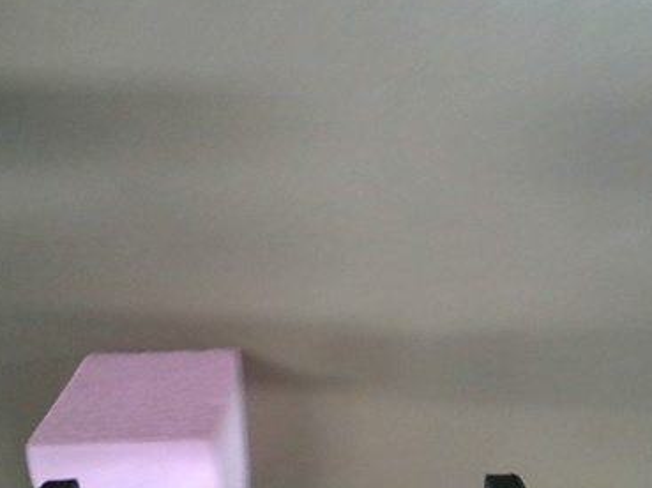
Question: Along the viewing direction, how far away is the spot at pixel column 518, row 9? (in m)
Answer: Somewhere near 0.226 m.

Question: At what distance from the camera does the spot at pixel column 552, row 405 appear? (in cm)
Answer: 27.9 cm.

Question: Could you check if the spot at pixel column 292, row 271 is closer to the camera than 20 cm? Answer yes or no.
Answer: no

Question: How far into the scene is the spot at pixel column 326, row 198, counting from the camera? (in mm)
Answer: Depth: 248 mm.

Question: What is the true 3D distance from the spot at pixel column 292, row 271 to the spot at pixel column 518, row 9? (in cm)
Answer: Somewhere around 12.2 cm.

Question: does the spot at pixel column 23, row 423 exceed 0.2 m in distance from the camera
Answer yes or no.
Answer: yes

